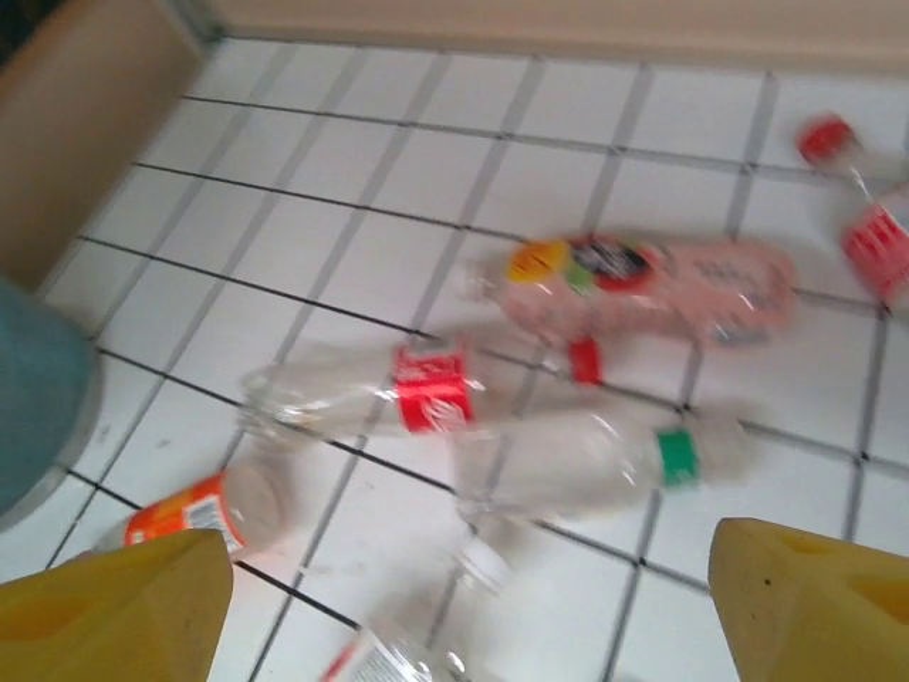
Operator: Turn this photo 90° to the right: does the orange-label bottle at pixel column 185, row 515 end up below or above the pink bottle at pixel column 646, row 279?
Robot: above
Operator: If this photo were flipped left-to-right, on which side would the orange-label bottle at pixel column 185, row 515 appear, right or left?
Robot: right
Operator: In a horizontally flipped copy of this photo, is the pink bottle at pixel column 646, row 279 to the right or left of the red-capped bottle at pixel column 869, row 213?
Robot: right
Operator: Which way does the red-capped bottle at pixel column 869, row 213 slide in the picture if it's pulled away from the green-banded bottle at pixel column 597, row 458, right or left?
Robot: right
Operator: In a NumPy image array indexed as img[row, col] with row 0 at the top, is the row index of the pink bottle at pixel column 646, row 279 larger than that of the green-banded bottle at pixel column 597, row 458?
Robot: no
